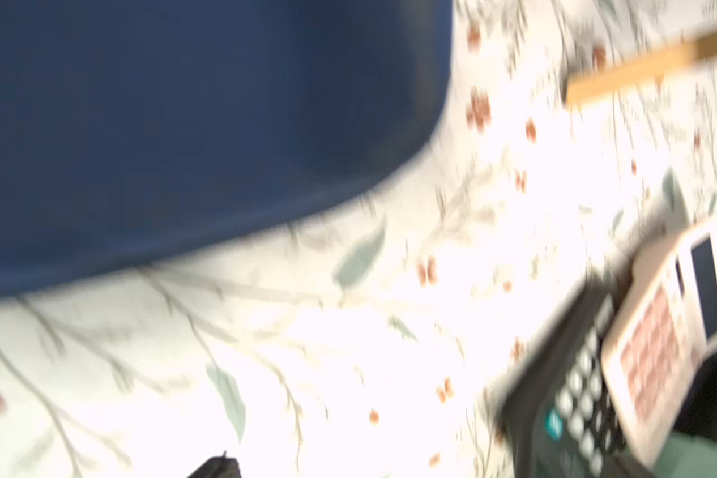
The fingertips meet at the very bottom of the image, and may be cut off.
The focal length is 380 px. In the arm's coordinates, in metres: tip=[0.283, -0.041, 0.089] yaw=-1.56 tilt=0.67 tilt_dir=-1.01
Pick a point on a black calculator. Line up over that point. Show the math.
Black calculator: at (560, 423)
Spot straight below the gripper: (310, 367)
Error right in the image ≈ 0.133 m
Error up in the image ≈ -0.053 m
Image right, in the arm's axes = (cos(yaw), sin(yaw)) = (cos(-1.56), sin(-1.56)) = (0.011, -1.000)
Image up, in the arm's axes = (-sin(yaw), cos(yaw)) = (1.000, 0.011)
Move = error right × image right + error up × image up = 0.133 × (0.011, -1.000) + (-0.053) × (1.000, 0.011) = (-0.052, -0.134) m
New position = tip + move = (0.283, -0.041) + (-0.052, -0.134) = (0.231, -0.175) m
Length of the move = √((-0.052)² + (-0.134)²) = 0.144 m
Lined up before the move (within 0.02 m)? 0.144 ≥ 0.02, so no
